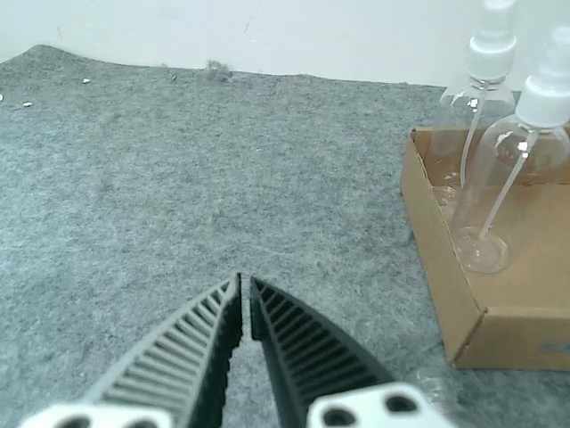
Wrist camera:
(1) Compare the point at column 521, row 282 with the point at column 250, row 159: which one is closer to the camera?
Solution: the point at column 521, row 282
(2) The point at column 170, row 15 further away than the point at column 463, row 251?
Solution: yep
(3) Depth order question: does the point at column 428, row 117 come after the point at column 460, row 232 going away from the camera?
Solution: yep
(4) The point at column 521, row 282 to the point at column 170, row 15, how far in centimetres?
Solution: 48.9 cm
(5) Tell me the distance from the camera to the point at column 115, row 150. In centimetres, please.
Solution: 43.0 cm
